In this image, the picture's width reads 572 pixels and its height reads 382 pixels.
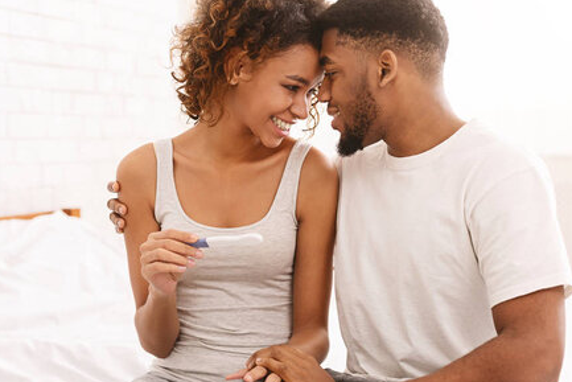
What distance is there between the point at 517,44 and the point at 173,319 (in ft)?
7.68

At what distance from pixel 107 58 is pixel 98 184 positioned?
1.60 feet

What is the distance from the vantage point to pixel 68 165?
2976 mm

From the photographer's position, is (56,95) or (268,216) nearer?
(268,216)

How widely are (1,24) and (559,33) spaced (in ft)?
6.85

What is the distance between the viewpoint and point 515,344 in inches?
43.1

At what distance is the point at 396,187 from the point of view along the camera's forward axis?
1336 mm

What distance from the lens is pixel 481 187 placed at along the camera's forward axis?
1225mm

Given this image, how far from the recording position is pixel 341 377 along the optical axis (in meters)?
1.26

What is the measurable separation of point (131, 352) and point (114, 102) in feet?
5.48

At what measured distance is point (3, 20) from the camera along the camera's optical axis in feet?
8.73

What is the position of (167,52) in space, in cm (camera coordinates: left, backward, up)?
(52, -352, 60)

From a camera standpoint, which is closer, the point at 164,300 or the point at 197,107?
the point at 164,300

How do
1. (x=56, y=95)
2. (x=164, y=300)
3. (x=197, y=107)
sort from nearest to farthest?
(x=164, y=300) < (x=197, y=107) < (x=56, y=95)

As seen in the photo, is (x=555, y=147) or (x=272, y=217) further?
(x=555, y=147)

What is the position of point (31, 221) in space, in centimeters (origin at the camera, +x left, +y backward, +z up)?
(78, -248, -9)

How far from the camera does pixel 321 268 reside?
1.43 metres

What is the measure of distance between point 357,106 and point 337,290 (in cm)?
32

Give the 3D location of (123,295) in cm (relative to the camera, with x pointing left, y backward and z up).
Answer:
(45, -227, -29)

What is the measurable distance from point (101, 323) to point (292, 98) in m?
0.91

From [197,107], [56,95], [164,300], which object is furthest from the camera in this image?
[56,95]

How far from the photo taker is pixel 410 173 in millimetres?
1328

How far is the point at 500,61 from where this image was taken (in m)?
3.30
